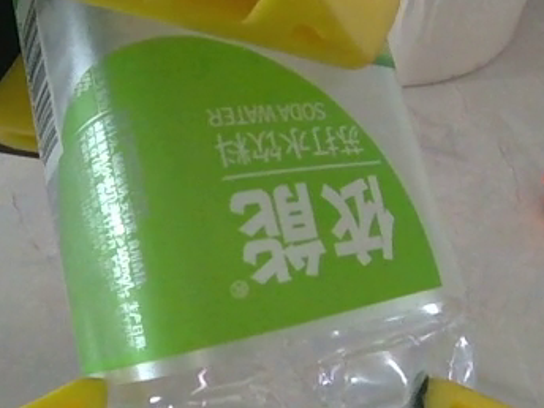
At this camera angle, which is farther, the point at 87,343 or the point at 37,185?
the point at 37,185

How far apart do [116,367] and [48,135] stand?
3.7cm

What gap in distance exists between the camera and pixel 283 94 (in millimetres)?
87

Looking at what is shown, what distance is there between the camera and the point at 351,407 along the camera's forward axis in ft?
0.275

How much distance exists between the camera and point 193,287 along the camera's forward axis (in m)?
0.078

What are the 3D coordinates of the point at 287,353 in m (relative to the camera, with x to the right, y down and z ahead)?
(0.002, 0.019, 0.080)

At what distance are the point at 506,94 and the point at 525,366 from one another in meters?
0.207

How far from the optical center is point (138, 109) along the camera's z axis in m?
0.083

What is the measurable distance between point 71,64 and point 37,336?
0.791ft

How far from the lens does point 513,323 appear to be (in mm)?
303

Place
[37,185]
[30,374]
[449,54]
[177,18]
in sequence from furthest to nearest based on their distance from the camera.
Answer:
[449,54], [37,185], [30,374], [177,18]

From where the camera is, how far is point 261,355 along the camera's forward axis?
78 millimetres

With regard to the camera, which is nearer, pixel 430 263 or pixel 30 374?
pixel 430 263

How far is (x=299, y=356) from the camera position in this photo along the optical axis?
3.17 inches

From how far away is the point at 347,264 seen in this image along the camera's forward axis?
0.282 feet

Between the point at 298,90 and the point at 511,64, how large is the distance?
16.04 inches

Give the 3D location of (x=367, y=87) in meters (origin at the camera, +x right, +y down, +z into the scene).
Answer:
(0.014, -0.018, 0.094)
